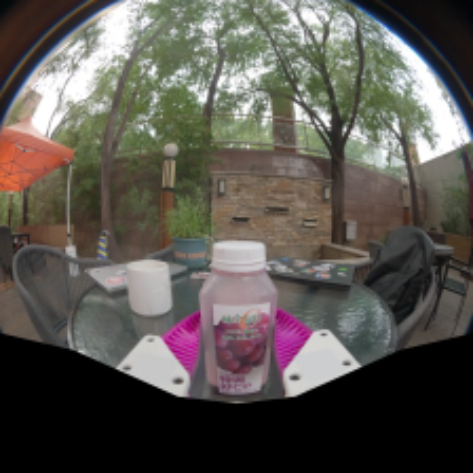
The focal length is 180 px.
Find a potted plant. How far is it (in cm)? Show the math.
Location: (188, 224)
Opposite edges: (172, 235), (209, 225)
Span in the image = sqrt((209 - 172)^2 + (235 - 225)^2) = 38 px
Physical span ≈ 14.9 cm
Distance = focal length * physical span / span in the image = 180 * 14.9 / 38 = 70.6 cm
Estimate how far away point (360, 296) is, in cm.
38.0
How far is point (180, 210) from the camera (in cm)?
68.9
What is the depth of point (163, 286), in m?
0.324
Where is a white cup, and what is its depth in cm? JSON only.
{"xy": [148, 281], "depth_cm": 30.1}
